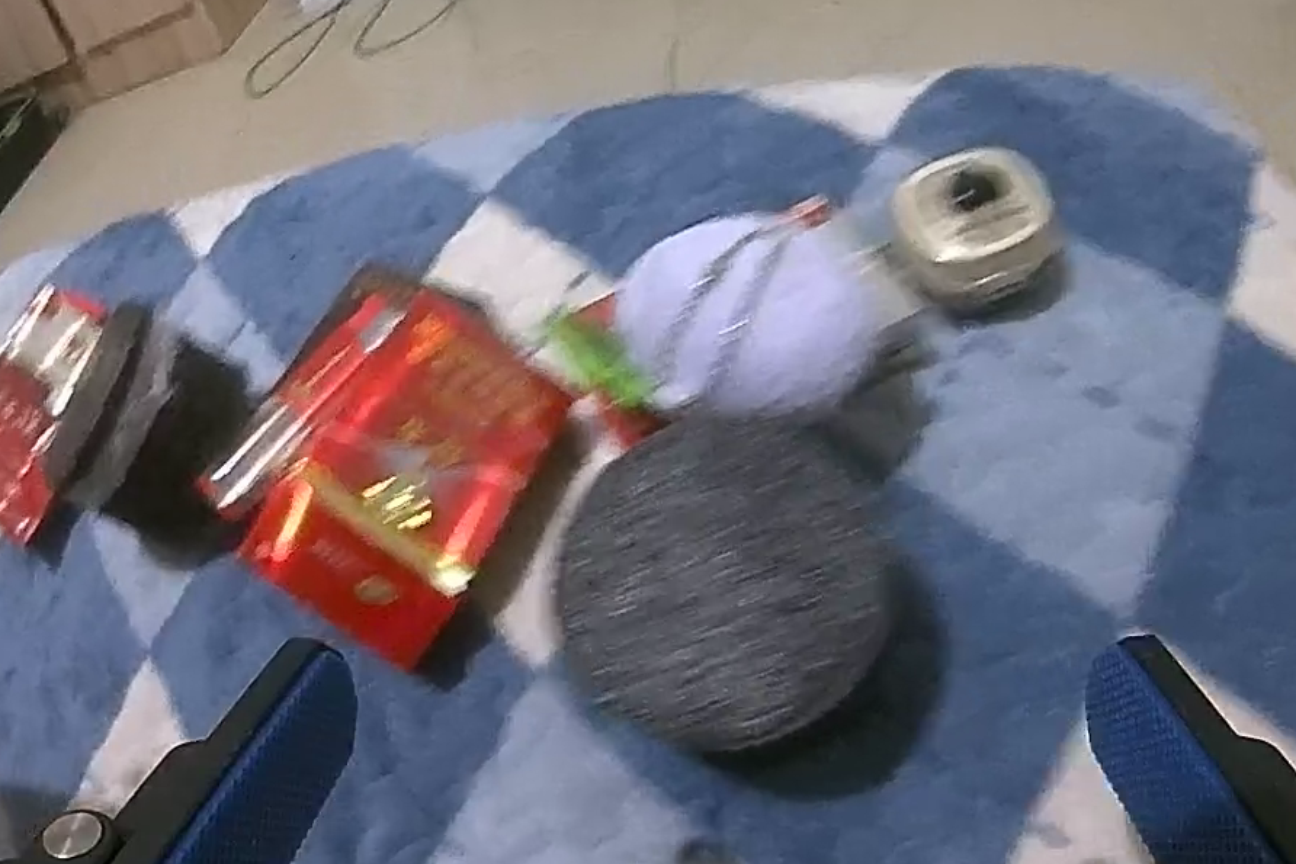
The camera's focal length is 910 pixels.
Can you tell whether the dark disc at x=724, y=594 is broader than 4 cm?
Yep.
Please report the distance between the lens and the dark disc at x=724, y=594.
About 199 mm.
